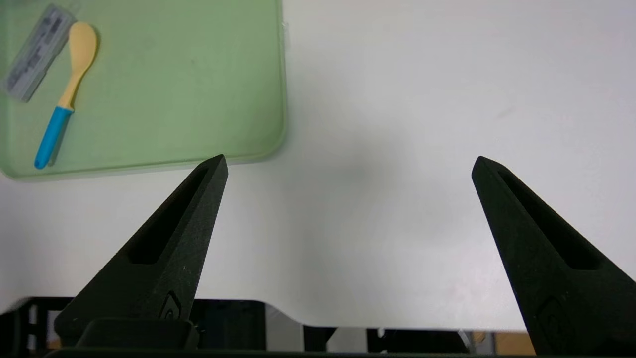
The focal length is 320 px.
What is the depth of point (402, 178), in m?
0.301
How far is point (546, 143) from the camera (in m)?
0.276
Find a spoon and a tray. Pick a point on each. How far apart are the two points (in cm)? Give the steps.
Spoon: pixel (82, 38), depth ≈ 37.8 cm
Tray: pixel (180, 100), depth ≈ 35.5 cm
Gap across the image ≈ 15.0 cm
Depth gap = 37.8 - 35.5 = 2.3 cm
Total distance = sqrt(gap across the image^2 + depth gap^2) = sqrt(15.0^2 + 2.3^2) = 15.2 cm
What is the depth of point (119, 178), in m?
0.370
